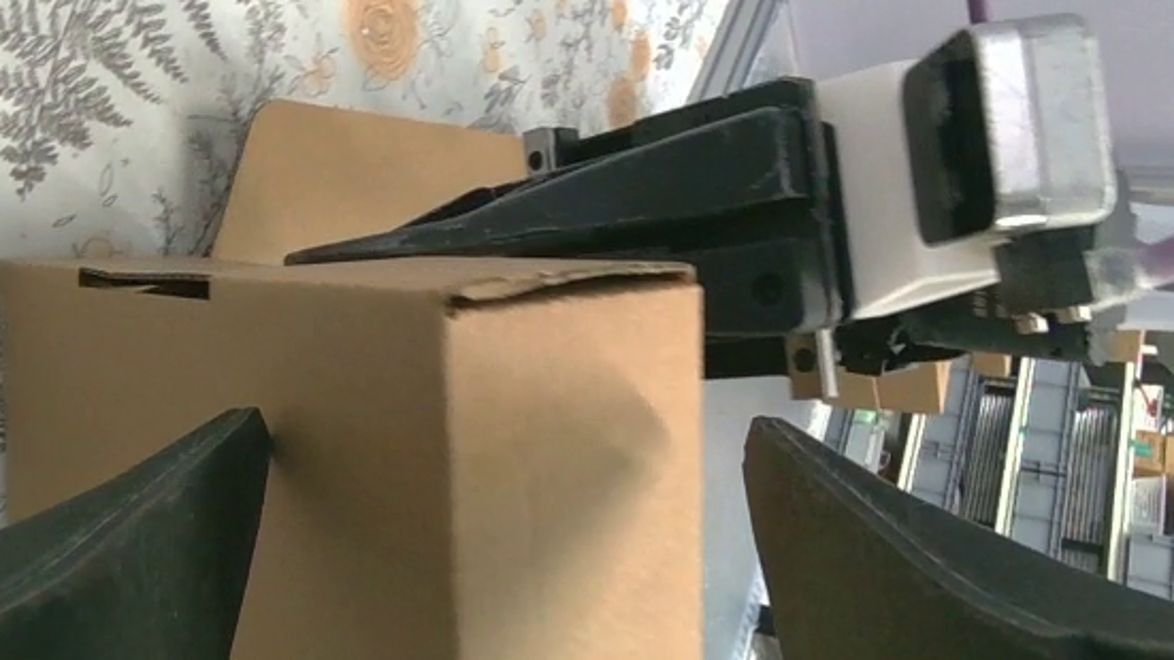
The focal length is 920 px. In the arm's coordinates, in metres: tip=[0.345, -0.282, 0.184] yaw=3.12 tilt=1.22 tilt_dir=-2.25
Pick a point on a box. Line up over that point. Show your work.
Box: at (463, 656)
Spot straight below the gripper: (509, 424)
Error right in the picture ≈ -0.027 m
Error up in the picture ≈ -0.027 m
Picture right, in the arm's axes = (cos(yaw), sin(yaw)) = (cos(3.12), sin(3.12)) = (-1.000, 0.022)
Picture up, in the arm's axes = (-sin(yaw), cos(yaw)) = (-0.022, -1.000)
Move = error right × picture right + error up × picture up = -0.027 × (-1.000, 0.022) + (-0.027) × (-0.022, -1.000) = (0.028, 0.026) m
Goal = tip + move = (0.345, -0.282) + (0.028, 0.026) = (0.373, -0.256) m
Length of the move = √(0.028² + 0.026²) = 0.038 m
Already lined up (within 0.02 m)? 0.038 ≥ 0.02, so no
